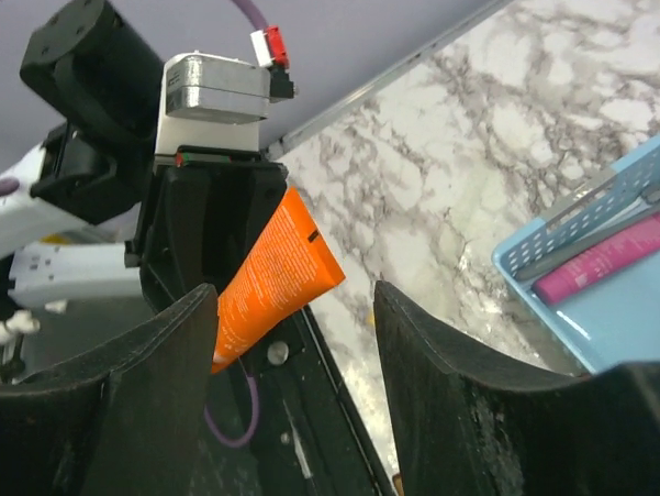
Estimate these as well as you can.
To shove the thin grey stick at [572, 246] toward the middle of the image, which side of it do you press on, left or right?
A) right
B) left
A) right
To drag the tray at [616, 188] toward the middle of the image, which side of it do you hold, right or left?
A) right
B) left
B) left
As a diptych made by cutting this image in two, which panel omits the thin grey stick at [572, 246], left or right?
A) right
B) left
B) left
